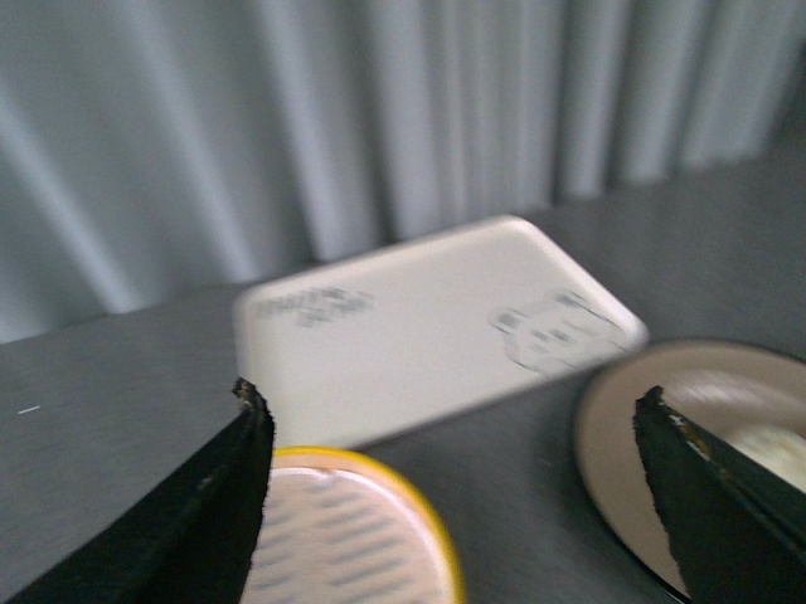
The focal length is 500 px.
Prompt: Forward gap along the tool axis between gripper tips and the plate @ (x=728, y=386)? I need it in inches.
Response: 9.0

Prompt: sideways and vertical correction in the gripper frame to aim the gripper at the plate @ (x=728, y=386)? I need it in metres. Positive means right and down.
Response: 0.246, 0.178

